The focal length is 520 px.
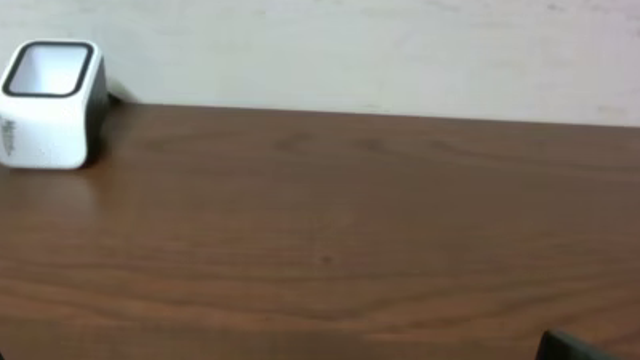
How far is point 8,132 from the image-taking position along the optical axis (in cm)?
42.5

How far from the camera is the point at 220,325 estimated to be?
1.027 ft

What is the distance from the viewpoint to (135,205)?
41.4cm

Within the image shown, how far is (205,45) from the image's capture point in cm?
56.2

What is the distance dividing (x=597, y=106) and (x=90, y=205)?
55.4 cm

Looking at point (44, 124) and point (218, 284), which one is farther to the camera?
point (44, 124)

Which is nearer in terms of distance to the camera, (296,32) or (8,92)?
(8,92)

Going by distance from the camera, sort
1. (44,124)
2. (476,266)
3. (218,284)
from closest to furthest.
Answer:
(218,284), (476,266), (44,124)

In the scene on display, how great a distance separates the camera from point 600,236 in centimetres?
43.9

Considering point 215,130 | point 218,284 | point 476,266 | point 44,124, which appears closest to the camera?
point 218,284

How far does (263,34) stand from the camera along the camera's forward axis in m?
0.56

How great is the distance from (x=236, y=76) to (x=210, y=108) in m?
0.05

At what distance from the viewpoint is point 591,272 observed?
0.40 m

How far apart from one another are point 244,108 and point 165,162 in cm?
15.0

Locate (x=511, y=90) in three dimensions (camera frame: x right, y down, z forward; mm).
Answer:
(210, -99, 608)

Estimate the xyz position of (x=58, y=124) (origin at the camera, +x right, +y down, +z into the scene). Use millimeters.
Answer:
(-227, -49, 427)

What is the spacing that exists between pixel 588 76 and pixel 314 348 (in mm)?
469

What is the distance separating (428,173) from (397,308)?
19.2 centimetres

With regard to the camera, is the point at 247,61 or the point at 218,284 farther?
the point at 247,61

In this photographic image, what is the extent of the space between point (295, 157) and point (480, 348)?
0.26 meters

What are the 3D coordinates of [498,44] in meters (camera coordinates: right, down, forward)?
(0.187, -0.144, 0.581)

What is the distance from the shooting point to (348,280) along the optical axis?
14.21 inches

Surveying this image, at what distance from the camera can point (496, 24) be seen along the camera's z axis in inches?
22.46
